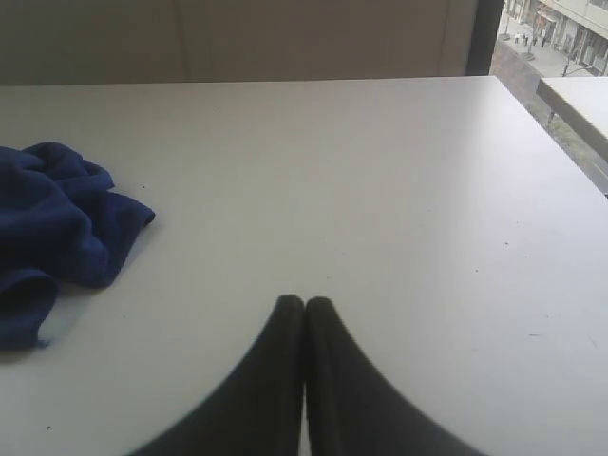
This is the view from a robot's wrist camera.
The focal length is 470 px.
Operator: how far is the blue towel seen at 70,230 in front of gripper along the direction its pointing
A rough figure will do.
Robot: About 23 cm, forward only.
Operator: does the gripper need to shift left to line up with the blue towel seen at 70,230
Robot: yes
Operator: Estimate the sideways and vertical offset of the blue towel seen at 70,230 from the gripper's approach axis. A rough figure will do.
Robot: Go 17 cm left and 7 cm down.
